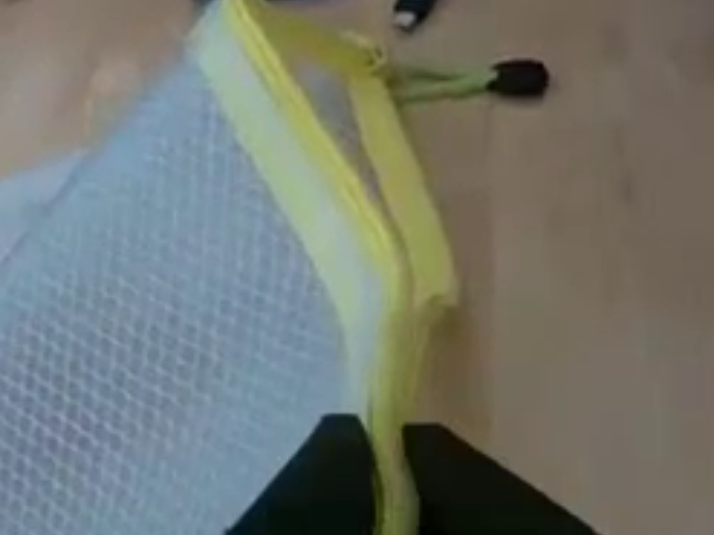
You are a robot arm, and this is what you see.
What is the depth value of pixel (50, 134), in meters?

0.394 meters.

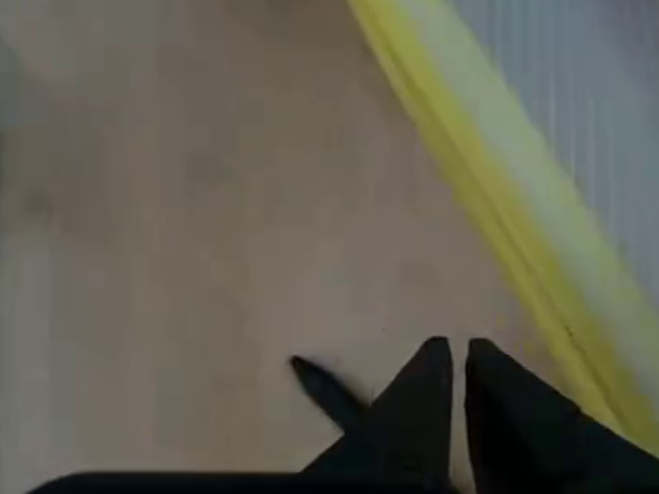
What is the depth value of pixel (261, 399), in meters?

0.176 meters.

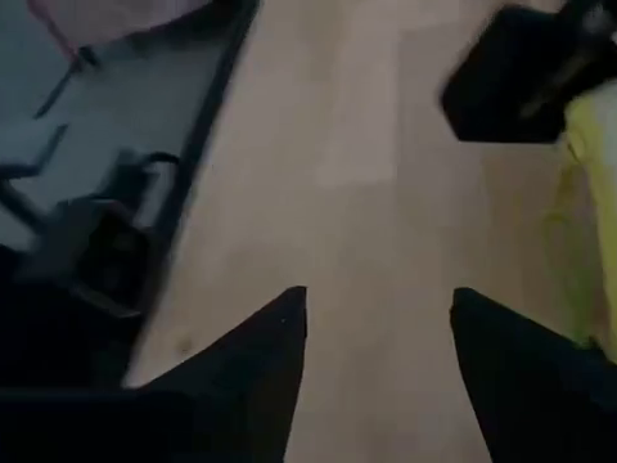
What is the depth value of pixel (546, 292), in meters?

0.155 meters.

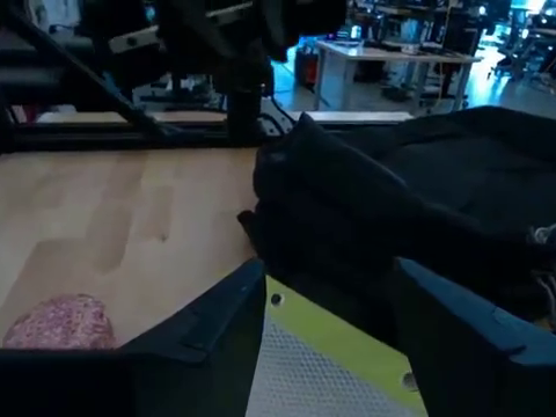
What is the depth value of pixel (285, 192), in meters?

0.351 meters.

